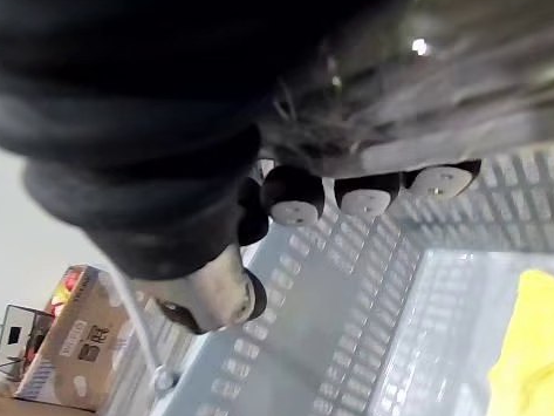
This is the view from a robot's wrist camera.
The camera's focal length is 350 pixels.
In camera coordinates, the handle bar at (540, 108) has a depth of 5.3 centimetres.
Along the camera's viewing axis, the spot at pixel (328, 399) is 23.7 centimetres out.
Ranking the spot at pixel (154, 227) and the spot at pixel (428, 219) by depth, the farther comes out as the spot at pixel (428, 219).
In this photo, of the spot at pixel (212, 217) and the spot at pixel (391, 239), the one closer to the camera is the spot at pixel (212, 217).
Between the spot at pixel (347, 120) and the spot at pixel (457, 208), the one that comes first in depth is the spot at pixel (347, 120).
